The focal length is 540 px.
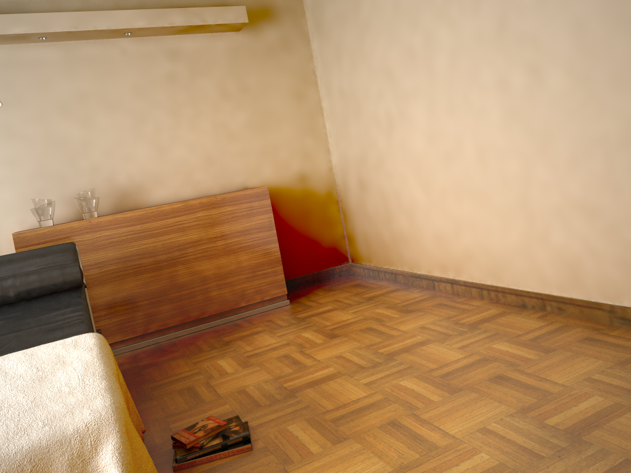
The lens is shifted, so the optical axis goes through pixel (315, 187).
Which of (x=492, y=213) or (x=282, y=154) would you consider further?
(x=282, y=154)

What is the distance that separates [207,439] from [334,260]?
2.79 meters

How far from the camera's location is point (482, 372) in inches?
88.9

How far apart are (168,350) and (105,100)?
1.85 m

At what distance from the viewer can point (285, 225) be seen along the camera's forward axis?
4517mm

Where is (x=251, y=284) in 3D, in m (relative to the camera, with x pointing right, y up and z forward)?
(-0.46, -0.70, 3.91)

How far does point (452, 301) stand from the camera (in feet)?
11.0

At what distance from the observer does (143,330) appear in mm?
3585

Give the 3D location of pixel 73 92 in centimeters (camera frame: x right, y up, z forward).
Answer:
(-173, 68, 388)

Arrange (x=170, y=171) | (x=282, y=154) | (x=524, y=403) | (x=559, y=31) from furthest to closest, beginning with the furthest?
(x=282, y=154) → (x=170, y=171) → (x=559, y=31) → (x=524, y=403)

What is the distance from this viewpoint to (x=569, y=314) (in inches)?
107

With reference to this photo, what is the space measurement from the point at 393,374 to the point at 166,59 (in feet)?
9.62

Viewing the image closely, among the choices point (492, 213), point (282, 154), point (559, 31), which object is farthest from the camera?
point (282, 154)

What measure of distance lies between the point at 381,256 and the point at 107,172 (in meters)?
2.15

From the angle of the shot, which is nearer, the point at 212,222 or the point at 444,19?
the point at 444,19

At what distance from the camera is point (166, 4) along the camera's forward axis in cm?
419

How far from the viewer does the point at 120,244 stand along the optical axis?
140 inches

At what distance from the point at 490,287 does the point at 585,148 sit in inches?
42.5

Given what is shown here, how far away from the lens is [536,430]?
1.75 meters

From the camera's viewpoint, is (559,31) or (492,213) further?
(492,213)

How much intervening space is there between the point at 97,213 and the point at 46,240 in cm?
38

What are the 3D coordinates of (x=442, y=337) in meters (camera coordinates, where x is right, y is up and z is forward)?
(0.64, -0.76, 2.75)

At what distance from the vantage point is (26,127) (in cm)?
374
